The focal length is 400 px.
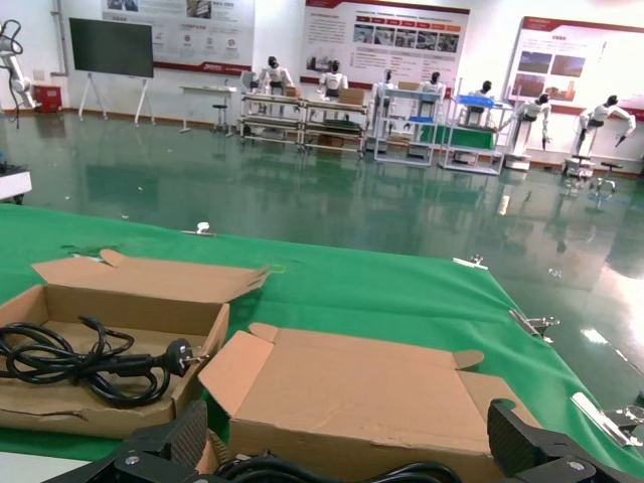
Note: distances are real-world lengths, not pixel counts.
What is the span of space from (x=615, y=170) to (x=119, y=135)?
792.1 cm

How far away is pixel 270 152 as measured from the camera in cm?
617.2

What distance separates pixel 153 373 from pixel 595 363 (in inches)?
95.54

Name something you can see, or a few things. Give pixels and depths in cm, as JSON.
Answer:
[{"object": "lid", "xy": [352, 404], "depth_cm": 38.0}]

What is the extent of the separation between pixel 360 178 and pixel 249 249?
464.2 centimetres

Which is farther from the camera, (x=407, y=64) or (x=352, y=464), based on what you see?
(x=407, y=64)

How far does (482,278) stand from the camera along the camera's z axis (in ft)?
2.576

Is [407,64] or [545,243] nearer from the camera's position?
[545,243]

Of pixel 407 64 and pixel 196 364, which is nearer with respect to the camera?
pixel 196 364

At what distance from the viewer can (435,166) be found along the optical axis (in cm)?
650.8

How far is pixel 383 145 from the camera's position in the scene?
20.891 ft

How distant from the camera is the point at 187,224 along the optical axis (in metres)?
3.307

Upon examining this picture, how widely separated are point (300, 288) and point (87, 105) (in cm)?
741.8

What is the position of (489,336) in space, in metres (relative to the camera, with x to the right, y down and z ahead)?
(0.250, 0.140, 0.593)

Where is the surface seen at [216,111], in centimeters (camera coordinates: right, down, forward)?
(-179.8, -222.9, 658.6)

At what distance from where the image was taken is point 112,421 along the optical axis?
33.5 centimetres

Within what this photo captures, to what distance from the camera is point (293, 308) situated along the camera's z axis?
0.619 metres

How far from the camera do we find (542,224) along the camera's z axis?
14.376ft
